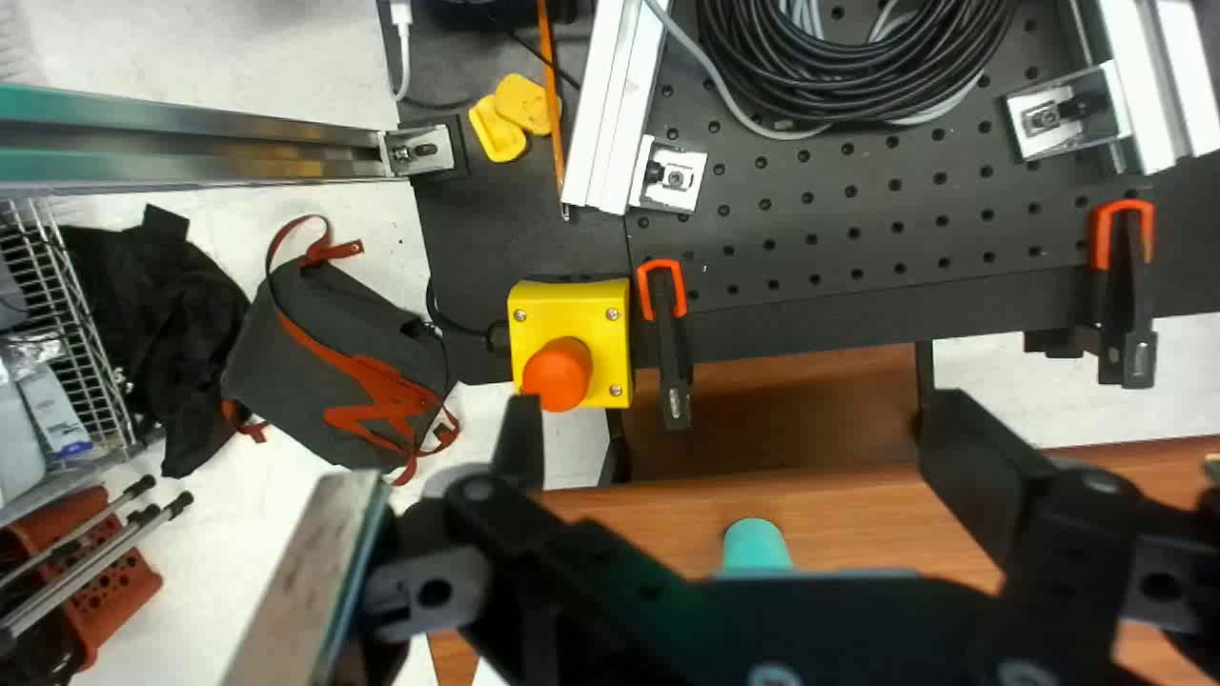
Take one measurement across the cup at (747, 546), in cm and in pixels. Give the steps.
Actual span ≈ 3.9 cm
Edges: (723, 547), (787, 546)
Span in pixels = sqrt((787 - 723)^2 + (547 - 546)^2) = 64 px
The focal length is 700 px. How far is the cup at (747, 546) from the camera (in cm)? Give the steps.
Distance = focal length * actual span / span in pixels = 700 * 3.9 / 64 = 42.7 cm
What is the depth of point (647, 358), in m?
0.48
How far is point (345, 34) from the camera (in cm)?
117.0
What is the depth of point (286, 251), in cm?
129.9
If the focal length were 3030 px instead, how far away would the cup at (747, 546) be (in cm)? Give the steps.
Distance = focal length * actual span / span in pixels = 3030 * 3.9 / 64 = 184.6 cm
